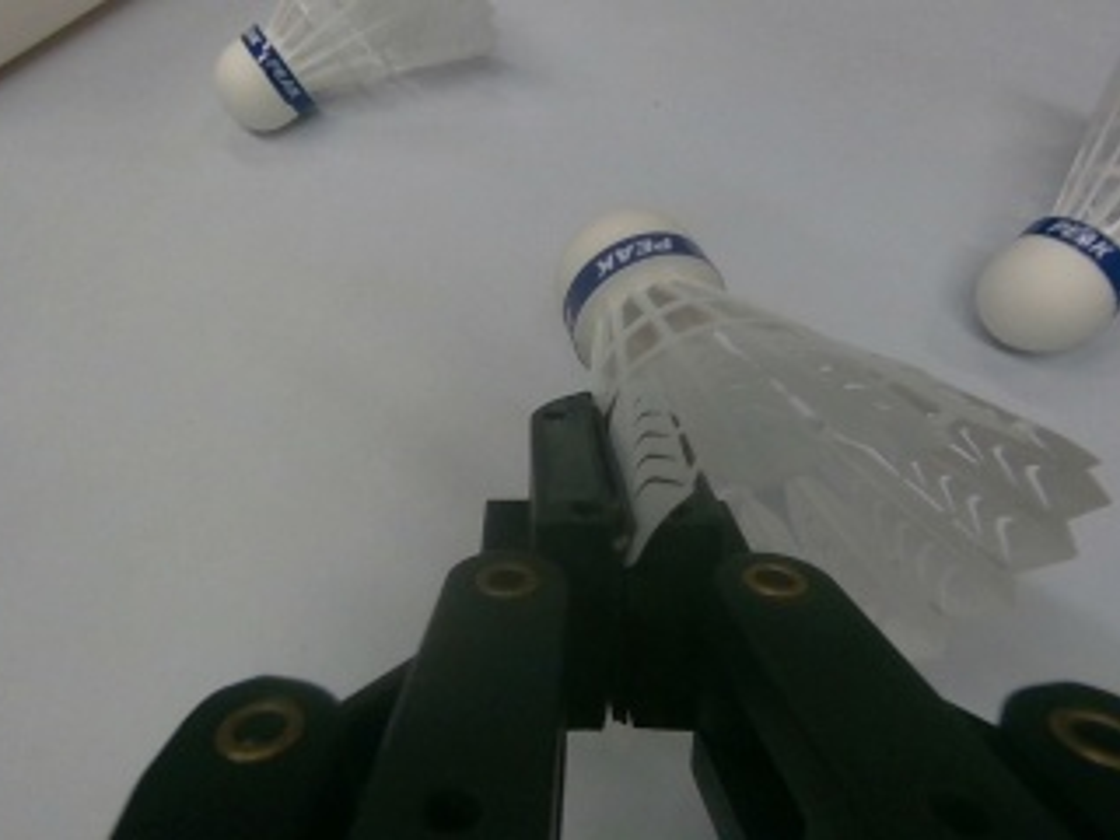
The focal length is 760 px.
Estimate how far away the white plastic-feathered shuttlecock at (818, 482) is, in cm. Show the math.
Real size ≈ 8.1 cm
Opposite edges: (576, 348), (1011, 589)
Apparent size = √((1011 − 576)² + (589 − 348)²) = 497 px
Depth = focal length × real size ÷ apparent size = 760 × 8.1 ÷ 497 = 12.4 cm
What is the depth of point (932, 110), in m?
0.218
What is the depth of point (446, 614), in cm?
6.8
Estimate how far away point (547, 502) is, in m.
0.085
